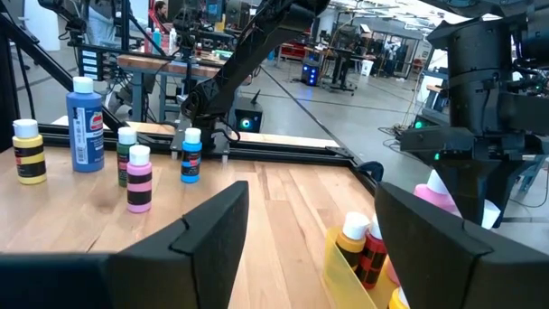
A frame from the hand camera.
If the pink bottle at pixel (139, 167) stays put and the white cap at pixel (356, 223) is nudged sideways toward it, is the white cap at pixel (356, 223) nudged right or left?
left
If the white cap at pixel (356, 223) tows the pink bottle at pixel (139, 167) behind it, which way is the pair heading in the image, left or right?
right
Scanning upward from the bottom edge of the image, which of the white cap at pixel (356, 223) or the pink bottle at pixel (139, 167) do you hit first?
the white cap
